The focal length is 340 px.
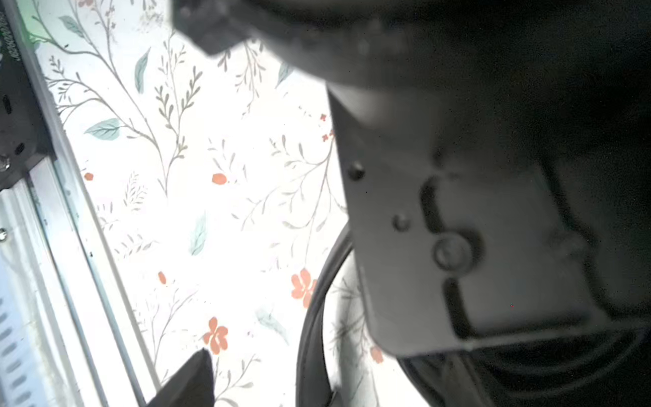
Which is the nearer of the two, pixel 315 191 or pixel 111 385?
pixel 315 191

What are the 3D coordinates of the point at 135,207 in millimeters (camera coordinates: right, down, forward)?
(-123, 1, 223)

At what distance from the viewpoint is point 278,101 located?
18.8 centimetres

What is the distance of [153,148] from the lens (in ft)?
0.711

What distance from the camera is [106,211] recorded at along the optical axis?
9.10 inches

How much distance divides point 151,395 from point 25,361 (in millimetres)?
114

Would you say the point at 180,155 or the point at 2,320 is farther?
the point at 2,320

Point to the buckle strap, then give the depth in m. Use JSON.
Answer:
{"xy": [315, 398], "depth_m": 0.171}

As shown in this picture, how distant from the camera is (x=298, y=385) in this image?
0.539 ft

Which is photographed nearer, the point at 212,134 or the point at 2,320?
the point at 212,134

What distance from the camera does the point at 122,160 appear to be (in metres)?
0.225

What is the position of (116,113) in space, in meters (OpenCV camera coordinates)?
(-0.139, -0.057, 0.225)

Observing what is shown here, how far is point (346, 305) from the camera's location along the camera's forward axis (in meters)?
0.181

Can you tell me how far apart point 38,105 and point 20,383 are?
0.617ft

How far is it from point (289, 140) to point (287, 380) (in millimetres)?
122

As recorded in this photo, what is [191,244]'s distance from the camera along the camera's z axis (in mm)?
210

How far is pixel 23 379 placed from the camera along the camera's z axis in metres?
0.260

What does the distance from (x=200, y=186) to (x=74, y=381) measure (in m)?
0.158
